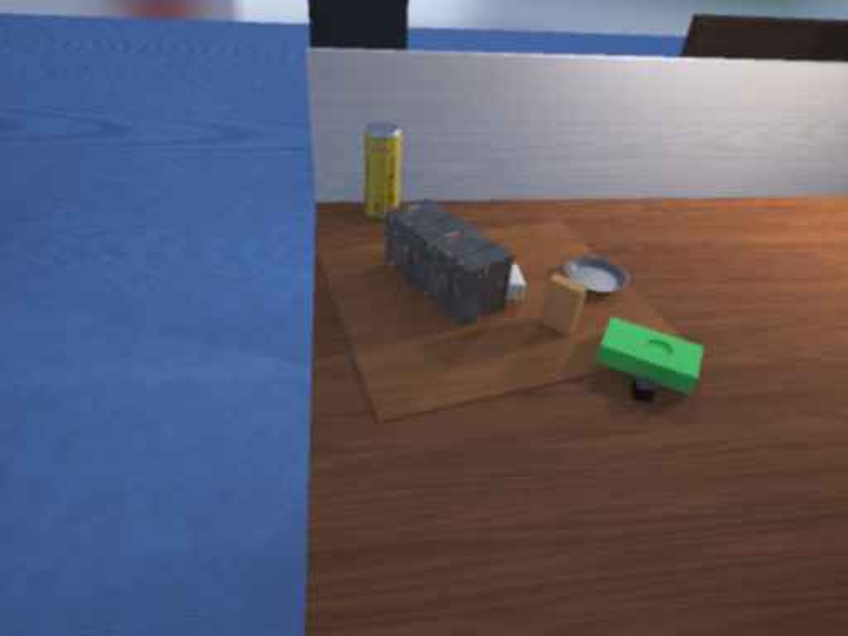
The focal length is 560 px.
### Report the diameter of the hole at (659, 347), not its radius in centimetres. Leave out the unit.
2.9

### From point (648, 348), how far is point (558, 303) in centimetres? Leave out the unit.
10.9

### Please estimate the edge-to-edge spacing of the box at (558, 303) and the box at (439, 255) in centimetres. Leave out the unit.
4.5

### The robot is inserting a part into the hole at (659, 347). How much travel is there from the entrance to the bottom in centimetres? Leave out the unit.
0.4

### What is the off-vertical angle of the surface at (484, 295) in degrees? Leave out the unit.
0

